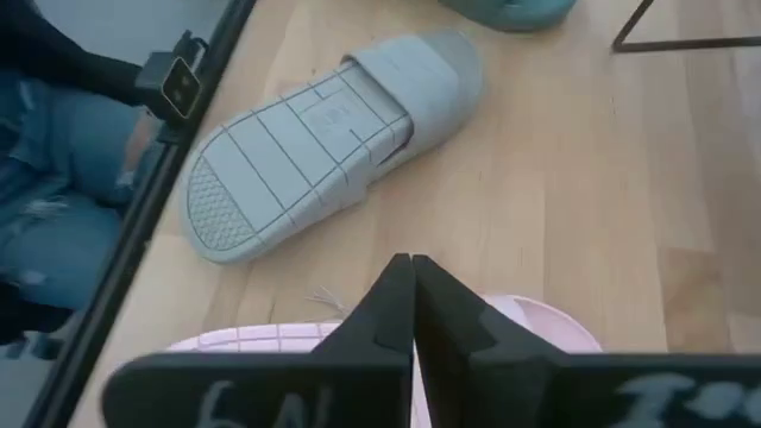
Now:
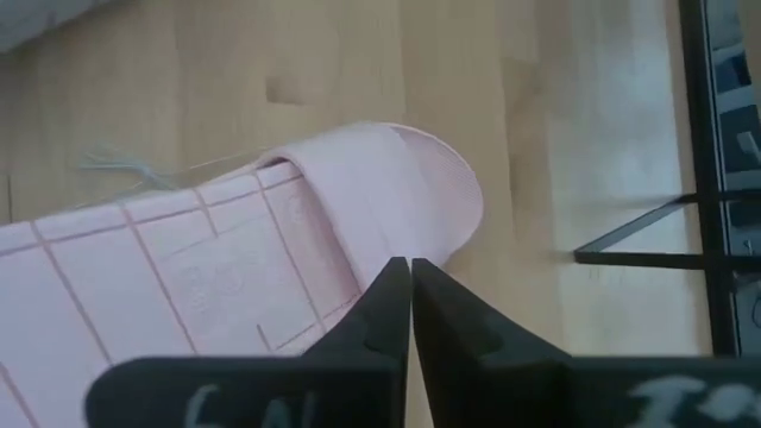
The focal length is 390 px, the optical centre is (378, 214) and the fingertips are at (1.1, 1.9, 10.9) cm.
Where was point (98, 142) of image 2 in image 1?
[319, 284]
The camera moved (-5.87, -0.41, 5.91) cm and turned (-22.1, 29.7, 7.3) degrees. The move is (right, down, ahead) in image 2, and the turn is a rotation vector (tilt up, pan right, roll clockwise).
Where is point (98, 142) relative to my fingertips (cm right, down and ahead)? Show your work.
Same point in image 1: (319, 284)
Lens distortion: small, but the shift is too small to rely on once the turn is undone
Estimated depth ~ 19.3 cm
Right of the camera ~ -14.1 cm
Down from the camera ~ -3.6 cm
Offset = (right, down, depth) - fingertips = (-14.1, -3.6, 19.3) - (1.1, 1.9, 10.9) = (-15.2, -5.5, 8.4) cm
Is that point where the fingertips would close? no
